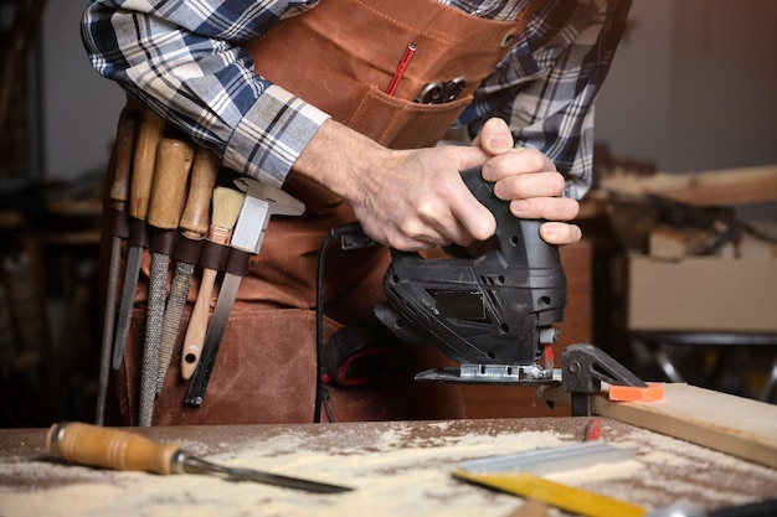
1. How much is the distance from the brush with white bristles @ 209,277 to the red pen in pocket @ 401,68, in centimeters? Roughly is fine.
28 cm.
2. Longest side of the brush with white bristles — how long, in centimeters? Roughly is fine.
19 cm.
